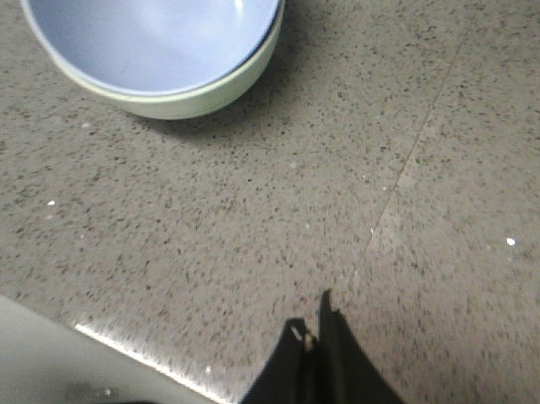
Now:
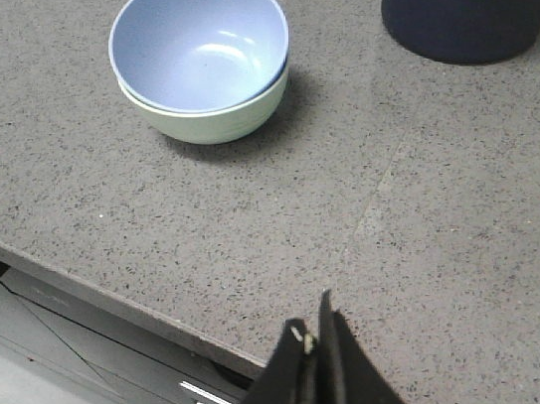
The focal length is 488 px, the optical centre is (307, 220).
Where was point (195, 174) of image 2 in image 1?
[163, 155]
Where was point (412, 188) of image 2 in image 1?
[441, 183]
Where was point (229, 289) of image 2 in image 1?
[212, 326]
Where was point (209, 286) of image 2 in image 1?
[189, 320]
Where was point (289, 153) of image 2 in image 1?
[285, 125]
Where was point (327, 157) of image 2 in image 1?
[334, 132]
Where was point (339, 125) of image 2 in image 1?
[351, 80]
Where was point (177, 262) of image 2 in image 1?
[148, 286]
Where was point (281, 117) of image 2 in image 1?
[275, 66]
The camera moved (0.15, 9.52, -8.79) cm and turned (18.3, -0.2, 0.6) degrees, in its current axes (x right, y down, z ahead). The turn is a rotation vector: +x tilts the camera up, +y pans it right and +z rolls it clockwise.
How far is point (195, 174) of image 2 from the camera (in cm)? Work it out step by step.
Same point in image 1: (163, 155)
Lens distortion: small
With the camera's turn undone = (163, 155) rotated by (-18.3, 0.2, -0.6) degrees = (164, 314)
Parallax in y = 314 − 174 = 140 px
Pixels from centre = 314 − 220 = 94 px
Depth = (focal length × move down − pixels from centre × move ahead) ÷ parallax = (488 × 9.52 − 94 × (-8.79)) ÷ 140 = (4645.76 − (-826.26)) ÷ 140 = 5472.02 ÷ 140 = 39.1 cm
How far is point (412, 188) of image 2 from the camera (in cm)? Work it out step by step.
Same point in image 1: (441, 183)
Lens distortion: small
With the camera's turn undone = (441, 183) rotated by (-18.3, 0.2, -0.6) degrees = (447, 340)
Parallax in y = 340 − 188 = 152 px
Pixels from centre = 340 − 220 = 120 px
Depth = (focal length × move down − pixels from centre × move ahead) ÷ parallax = (488 × 9.52 − 120 × (-8.79)) ÷ 152 = (4645.76 − (-1054.8)) ÷ 152 = 5700.56 ÷ 152 = 37.5 cm
